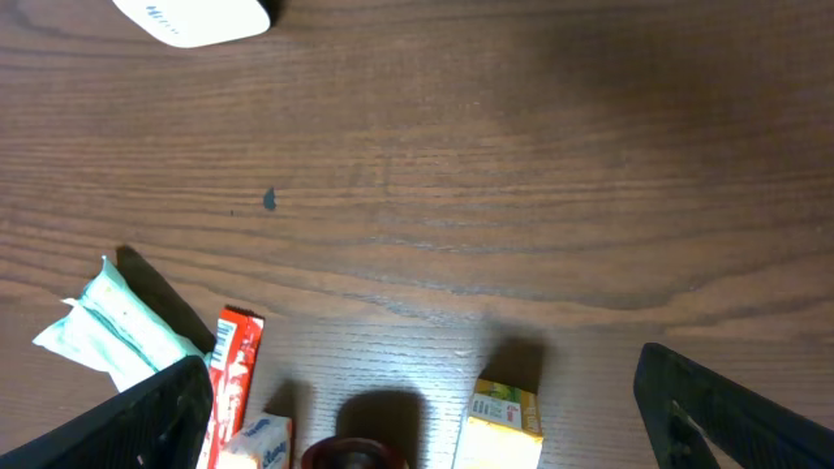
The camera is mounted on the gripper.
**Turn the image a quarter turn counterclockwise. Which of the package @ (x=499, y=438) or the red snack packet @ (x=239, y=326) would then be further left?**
The red snack packet

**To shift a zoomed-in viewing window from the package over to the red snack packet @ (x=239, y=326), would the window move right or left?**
Left

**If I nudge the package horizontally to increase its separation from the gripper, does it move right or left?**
Right

